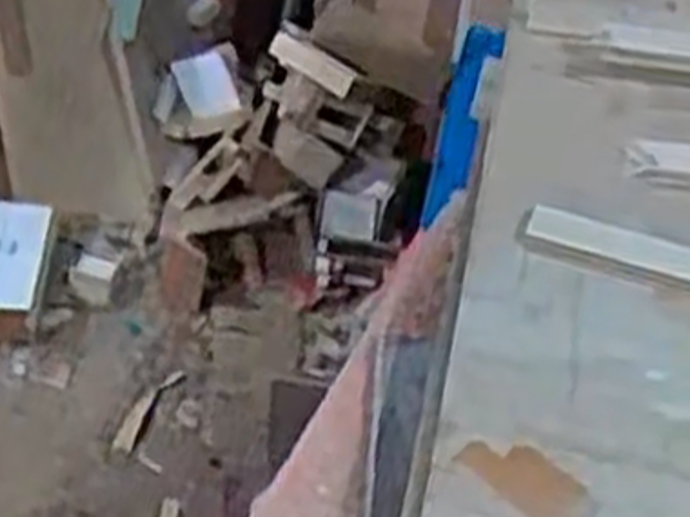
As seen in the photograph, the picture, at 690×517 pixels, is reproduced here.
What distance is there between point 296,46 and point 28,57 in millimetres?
387

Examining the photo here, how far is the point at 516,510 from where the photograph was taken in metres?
0.677

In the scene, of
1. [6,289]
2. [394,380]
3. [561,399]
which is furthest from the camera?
[6,289]

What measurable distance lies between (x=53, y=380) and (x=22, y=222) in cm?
25.2

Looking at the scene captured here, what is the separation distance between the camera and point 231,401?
169.7cm

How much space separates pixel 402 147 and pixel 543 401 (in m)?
1.142

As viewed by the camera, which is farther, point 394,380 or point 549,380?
point 394,380

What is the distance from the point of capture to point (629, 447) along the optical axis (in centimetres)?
70.8

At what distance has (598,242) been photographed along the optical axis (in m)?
0.820

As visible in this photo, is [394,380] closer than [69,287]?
Yes

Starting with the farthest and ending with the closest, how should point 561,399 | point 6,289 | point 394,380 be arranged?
1. point 6,289
2. point 394,380
3. point 561,399

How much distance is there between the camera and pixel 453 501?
68.3 centimetres

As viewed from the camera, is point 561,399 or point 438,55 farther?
point 438,55

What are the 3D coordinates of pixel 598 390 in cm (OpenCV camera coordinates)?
(13.4, 7.0, 73.9)

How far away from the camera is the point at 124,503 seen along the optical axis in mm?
1599

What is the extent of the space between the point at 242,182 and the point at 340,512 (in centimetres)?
115.2

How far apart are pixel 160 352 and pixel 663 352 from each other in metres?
1.059

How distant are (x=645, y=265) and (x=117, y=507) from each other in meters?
0.940

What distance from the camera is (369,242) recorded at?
71.58 inches

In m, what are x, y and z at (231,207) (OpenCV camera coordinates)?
(-0.151, -0.068, 1.899)

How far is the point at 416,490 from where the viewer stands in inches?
27.78

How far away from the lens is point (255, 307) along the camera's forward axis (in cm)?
182.7

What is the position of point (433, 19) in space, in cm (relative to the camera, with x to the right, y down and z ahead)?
(11.4, -30.7, 182.1)
